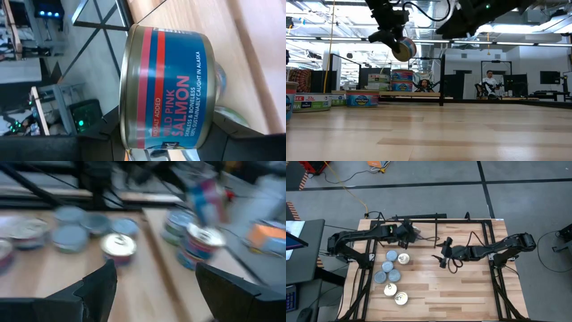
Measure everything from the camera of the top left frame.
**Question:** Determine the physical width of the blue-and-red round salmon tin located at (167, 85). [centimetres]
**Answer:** approx. 4.7 cm

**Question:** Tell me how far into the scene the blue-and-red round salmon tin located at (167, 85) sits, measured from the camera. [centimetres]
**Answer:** approx. 6.7 cm

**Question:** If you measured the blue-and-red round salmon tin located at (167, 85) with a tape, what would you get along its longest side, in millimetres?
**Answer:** approx. 67 mm

